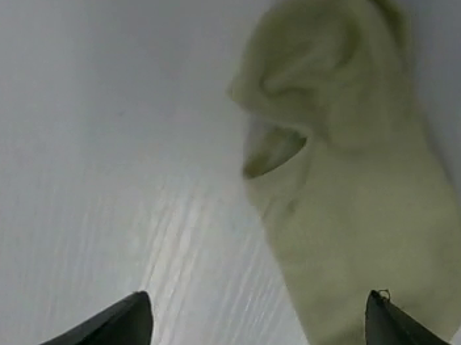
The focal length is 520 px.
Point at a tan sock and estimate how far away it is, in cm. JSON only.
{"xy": [352, 196], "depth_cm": 20.3}
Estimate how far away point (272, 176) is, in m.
0.20
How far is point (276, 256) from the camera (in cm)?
21.9
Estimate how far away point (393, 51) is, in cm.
18.3
